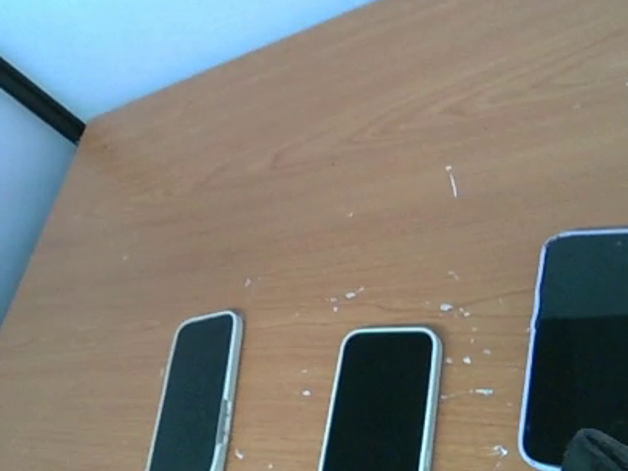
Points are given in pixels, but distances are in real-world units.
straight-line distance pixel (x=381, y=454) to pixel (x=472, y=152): 247mm.
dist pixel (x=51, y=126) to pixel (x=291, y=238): 607mm.
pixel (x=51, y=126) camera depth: 977mm.
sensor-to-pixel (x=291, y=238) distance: 569mm.
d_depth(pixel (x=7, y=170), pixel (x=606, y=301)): 524mm.
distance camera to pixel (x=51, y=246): 816mm.
